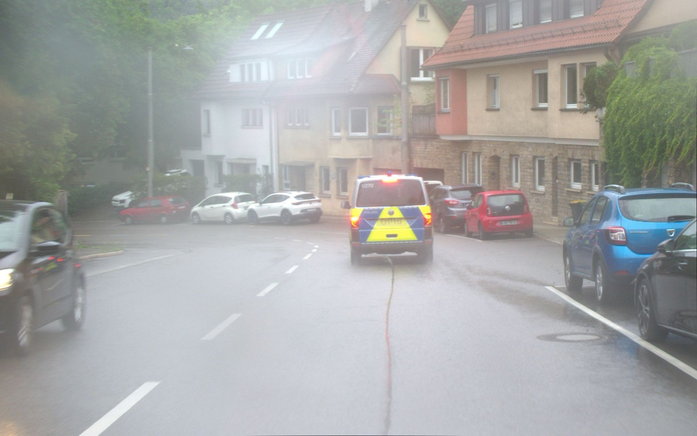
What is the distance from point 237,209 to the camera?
61.1 metres

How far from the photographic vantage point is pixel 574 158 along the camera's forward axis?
40.6 meters

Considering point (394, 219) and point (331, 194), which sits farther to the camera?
point (331, 194)

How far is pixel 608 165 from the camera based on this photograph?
36.1 meters

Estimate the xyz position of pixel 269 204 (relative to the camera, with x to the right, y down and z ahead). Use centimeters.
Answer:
(-366, -42, 5904)

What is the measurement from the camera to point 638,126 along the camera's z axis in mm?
29594

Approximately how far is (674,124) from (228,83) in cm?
4687

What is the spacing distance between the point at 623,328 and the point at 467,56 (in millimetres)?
36456

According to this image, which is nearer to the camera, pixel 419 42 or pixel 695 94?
pixel 695 94

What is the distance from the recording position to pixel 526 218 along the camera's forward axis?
123 feet

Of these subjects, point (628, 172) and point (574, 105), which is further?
point (574, 105)

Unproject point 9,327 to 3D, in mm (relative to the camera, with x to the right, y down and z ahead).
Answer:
(-3182, 1071, 11749)

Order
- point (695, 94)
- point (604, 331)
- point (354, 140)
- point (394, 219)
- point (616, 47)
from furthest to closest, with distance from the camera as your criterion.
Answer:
1. point (354, 140)
2. point (616, 47)
3. point (394, 219)
4. point (695, 94)
5. point (604, 331)

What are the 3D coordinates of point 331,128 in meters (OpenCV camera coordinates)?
(-0.70, -4.17, 61.14)

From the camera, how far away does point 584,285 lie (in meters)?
19.0

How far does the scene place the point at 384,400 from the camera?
930 centimetres

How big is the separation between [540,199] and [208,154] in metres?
32.9

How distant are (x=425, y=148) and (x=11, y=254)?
4395 centimetres

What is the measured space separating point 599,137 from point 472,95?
40.5ft

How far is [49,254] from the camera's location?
12327mm

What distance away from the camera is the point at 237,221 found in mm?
62412

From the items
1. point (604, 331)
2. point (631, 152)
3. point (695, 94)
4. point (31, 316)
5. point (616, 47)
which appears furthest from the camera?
point (616, 47)

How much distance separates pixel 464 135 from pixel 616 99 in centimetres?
1672
